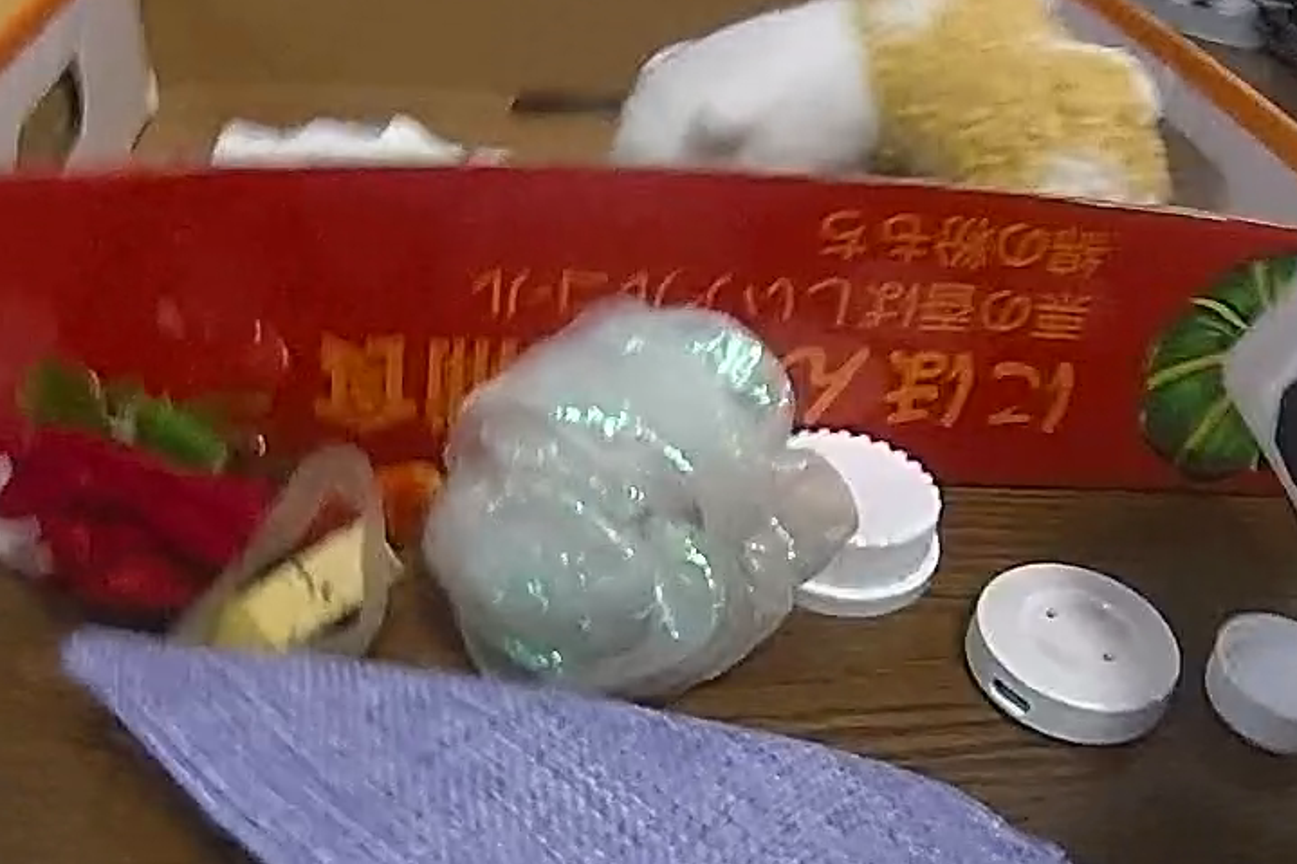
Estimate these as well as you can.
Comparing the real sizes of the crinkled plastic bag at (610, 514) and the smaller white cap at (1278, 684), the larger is the crinkled plastic bag.
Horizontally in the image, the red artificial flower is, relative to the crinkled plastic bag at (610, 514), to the left.
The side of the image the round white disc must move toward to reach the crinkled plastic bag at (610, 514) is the left.
